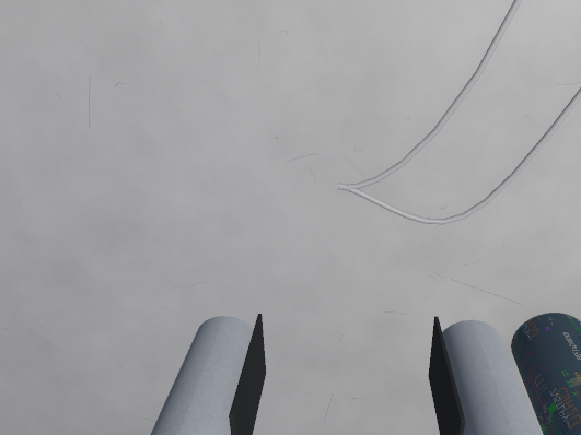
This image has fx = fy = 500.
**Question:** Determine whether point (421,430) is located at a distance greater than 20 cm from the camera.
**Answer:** Yes

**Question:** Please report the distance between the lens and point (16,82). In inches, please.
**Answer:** 12.6

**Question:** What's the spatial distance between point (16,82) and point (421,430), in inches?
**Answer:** 14.9

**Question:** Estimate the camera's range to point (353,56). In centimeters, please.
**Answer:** 28.0

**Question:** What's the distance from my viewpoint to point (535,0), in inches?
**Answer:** 10.0

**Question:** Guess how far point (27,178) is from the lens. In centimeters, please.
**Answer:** 34.6

